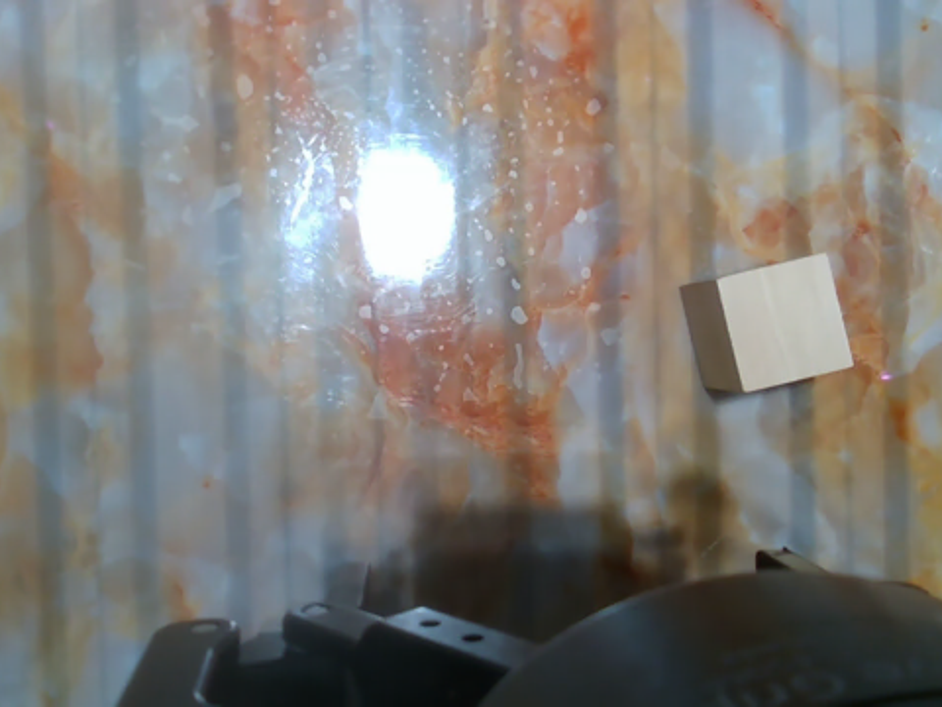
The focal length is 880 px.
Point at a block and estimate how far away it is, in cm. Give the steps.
Pixel: (762, 313)
Opposite edges: (692, 344), (839, 309)
Apparent span = sqrt((839 - 692)^2 + (344 - 309)^2) = 151 px
Real span: about 6.4 cm
Distance = focal length * real span / apparent span = 880 * 6.4 / 151 = 37.3 cm
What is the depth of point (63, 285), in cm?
42.8
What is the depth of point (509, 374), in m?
0.428
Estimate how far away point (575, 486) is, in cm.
42.9
